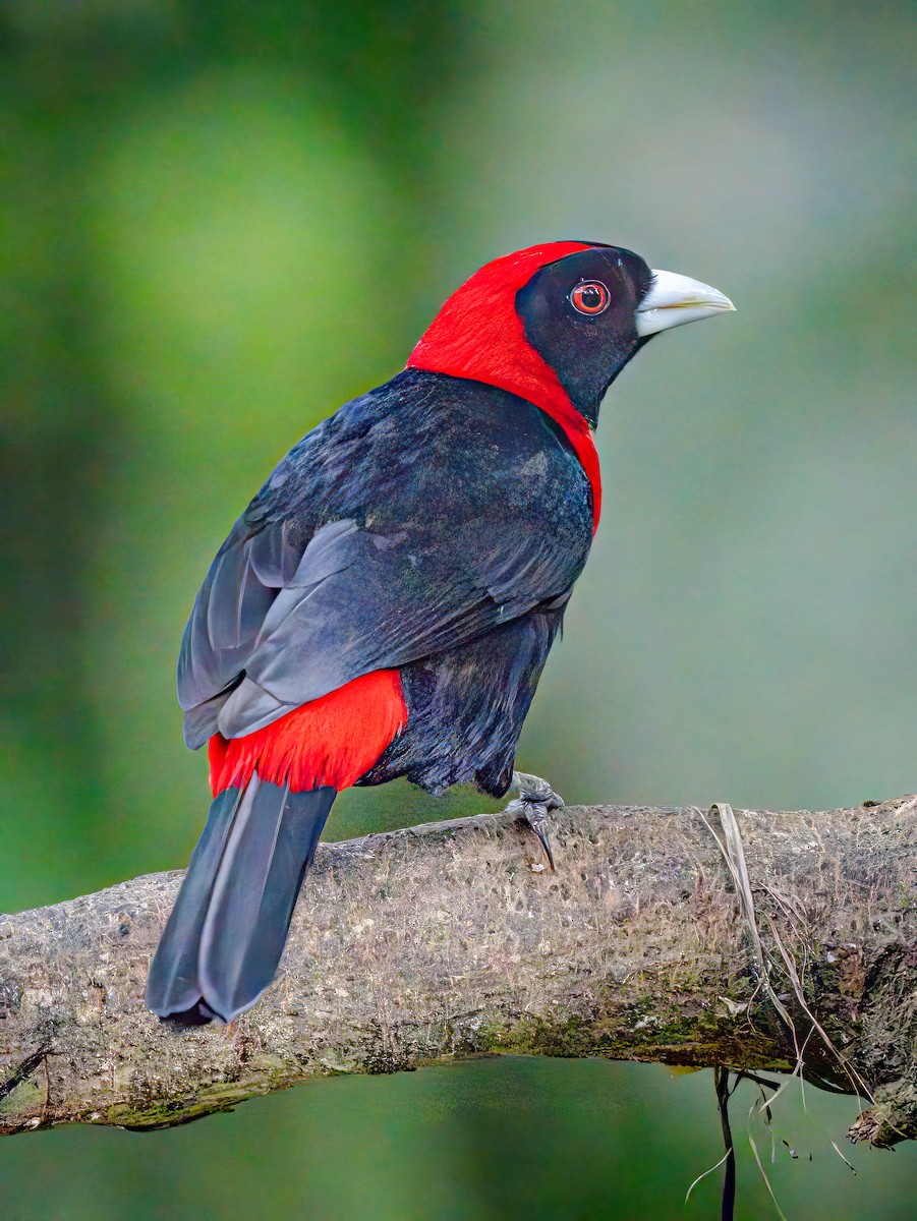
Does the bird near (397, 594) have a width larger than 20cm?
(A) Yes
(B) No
B
